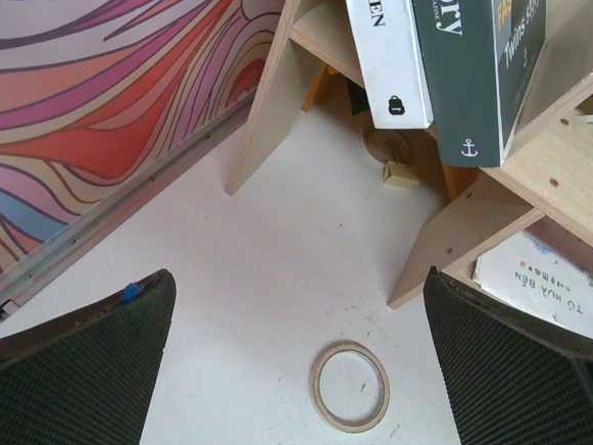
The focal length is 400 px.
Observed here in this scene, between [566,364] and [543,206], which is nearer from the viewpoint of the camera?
[566,364]

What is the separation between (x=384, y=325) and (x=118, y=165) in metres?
0.379

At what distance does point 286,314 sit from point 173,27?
1.079 ft

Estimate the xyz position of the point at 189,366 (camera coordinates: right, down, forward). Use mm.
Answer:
(-107, 144, 399)

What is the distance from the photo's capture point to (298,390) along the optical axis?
0.420 meters

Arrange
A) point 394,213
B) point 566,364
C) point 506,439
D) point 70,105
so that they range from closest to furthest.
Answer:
point 566,364
point 506,439
point 70,105
point 394,213

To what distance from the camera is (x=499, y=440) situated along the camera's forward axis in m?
0.090

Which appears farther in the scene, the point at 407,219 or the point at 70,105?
the point at 407,219

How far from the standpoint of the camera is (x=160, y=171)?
0.555 meters

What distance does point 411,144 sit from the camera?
67.4 cm

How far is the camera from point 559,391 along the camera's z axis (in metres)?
0.069

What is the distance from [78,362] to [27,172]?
14.07 inches

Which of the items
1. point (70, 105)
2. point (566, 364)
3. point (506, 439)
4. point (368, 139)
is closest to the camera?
point (566, 364)

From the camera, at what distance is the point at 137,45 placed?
0.385 metres

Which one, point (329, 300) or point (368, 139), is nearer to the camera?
point (329, 300)

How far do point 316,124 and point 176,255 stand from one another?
12.24 inches

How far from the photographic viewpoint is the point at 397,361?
0.472 metres

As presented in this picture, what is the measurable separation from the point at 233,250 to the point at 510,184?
30.2 cm

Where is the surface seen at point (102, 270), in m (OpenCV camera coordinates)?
(-0.203, 0.051, 0.420)

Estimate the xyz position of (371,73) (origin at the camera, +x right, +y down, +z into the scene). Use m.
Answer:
(0.047, -0.094, 0.255)

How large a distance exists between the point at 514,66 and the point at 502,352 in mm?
244

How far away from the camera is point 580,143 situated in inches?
14.36

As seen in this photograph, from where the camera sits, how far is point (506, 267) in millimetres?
413
